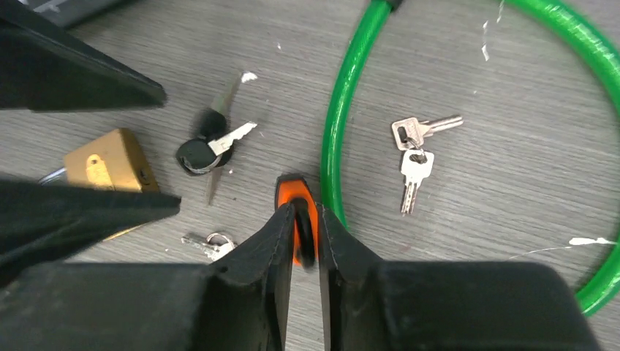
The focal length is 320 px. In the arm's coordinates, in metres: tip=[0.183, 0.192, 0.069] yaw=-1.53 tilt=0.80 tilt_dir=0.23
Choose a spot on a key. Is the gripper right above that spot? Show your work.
Key: pixel (416, 171)
Where the gripper would land: (305, 212)
Offset right in the image ≈ 0.057 m
Offset up in the image ≈ 0.016 m
Image right, in the arm's axes = (cos(yaw), sin(yaw)) = (cos(-1.53), sin(-1.53)) = (0.041, -0.999)
Image up, in the arm's axes = (-sin(yaw), cos(yaw)) = (0.999, 0.041)
Move = offset right × image right + offset up × image up = 0.057 × (0.041, -0.999) + 0.016 × (0.999, 0.041) = (0.018, -0.056) m
Goal = tip + move = (0.183, 0.192) + (0.018, -0.056) = (0.201, 0.136) m
Distance to move = √(0.018² + (-0.056)²) = 0.059 m
Lined up (within 0.02 m)? 0.059 ≥ 0.02, so no
